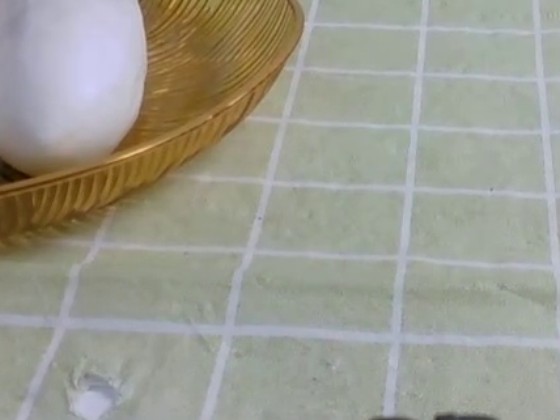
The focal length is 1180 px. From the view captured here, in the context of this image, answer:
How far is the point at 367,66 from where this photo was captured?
0.47m

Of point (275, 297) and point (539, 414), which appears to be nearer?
point (539, 414)

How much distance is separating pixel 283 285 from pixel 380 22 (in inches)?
7.03

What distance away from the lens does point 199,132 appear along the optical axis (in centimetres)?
37.0

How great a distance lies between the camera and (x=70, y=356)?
338 mm

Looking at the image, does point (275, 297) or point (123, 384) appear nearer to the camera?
point (123, 384)

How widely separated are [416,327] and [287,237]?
0.194ft

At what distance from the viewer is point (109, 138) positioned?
388 mm

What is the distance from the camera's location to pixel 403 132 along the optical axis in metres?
0.43

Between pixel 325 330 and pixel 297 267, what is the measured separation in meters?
0.03

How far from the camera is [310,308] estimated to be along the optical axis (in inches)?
13.81

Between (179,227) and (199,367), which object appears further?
(179,227)

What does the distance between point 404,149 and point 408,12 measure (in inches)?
4.29

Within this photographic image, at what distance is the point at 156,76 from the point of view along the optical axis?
46.4 cm

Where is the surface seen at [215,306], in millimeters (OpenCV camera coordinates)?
(-19, 29, 353)

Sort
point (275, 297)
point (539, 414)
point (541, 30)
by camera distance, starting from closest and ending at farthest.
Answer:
1. point (539, 414)
2. point (275, 297)
3. point (541, 30)

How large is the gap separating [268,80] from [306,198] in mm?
41

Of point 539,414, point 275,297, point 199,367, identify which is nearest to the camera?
point 539,414

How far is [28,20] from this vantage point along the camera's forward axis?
15.58 inches

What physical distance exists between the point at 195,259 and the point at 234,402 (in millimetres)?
63

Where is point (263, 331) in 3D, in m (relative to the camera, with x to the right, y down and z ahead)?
(-0.005, 0.035, 0.343)

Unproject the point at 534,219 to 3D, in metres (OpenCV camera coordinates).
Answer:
(0.083, 0.003, 0.382)

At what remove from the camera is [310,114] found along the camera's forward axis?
0.44 metres
